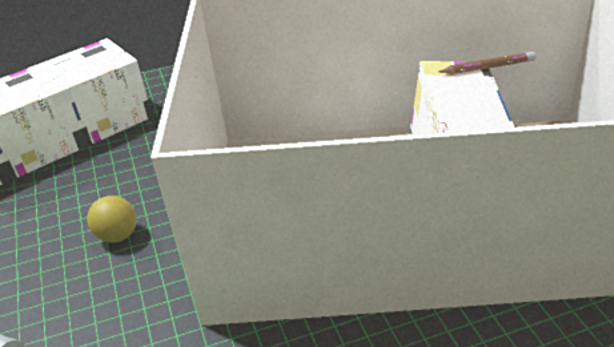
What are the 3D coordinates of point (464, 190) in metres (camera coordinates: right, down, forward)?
(0.109, 0.012, 0.468)

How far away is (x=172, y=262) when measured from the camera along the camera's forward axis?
2.009ft

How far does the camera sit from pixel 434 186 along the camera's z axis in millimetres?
466

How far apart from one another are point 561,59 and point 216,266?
41.9cm

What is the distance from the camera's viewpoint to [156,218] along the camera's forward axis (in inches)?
26.07

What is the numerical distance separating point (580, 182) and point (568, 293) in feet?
0.381

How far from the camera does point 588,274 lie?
52.2 cm

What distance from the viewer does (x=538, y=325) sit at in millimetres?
521

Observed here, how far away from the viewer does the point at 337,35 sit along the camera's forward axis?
677 mm

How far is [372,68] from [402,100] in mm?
51

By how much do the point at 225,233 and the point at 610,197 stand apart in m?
0.274

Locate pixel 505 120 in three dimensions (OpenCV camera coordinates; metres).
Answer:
(0.165, -0.044, 0.564)

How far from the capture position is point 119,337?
550mm

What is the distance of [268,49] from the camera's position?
68.6 cm

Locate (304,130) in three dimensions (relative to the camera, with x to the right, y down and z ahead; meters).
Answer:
(-0.002, -0.046, 0.746)

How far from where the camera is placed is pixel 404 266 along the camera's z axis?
0.513 metres
